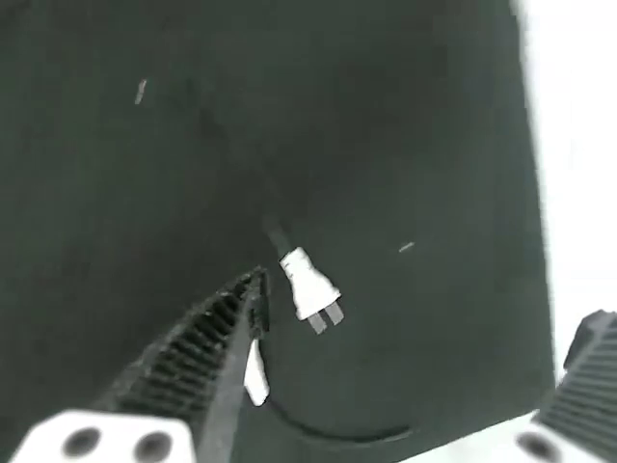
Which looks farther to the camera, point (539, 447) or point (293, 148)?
point (293, 148)

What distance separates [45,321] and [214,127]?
136mm

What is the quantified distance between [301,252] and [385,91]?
11.3cm

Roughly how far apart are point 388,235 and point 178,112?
0.15m

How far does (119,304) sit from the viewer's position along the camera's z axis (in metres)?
0.24

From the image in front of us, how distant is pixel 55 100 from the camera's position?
21.7 cm

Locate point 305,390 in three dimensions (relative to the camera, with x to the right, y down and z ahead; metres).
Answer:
(0.002, 0.107, 0.285)

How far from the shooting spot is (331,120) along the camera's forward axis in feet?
0.87

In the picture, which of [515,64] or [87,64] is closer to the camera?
[87,64]

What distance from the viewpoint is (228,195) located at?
0.827ft

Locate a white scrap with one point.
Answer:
(253, 379)

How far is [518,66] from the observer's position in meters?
0.30

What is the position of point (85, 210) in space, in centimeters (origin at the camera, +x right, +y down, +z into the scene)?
(-11.4, -0.8, 23.0)

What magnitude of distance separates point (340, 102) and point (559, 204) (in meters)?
0.19

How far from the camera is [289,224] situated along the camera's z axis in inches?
10.50

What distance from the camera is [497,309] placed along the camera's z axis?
12.92 inches

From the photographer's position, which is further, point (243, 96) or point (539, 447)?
point (243, 96)

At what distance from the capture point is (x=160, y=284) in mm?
247
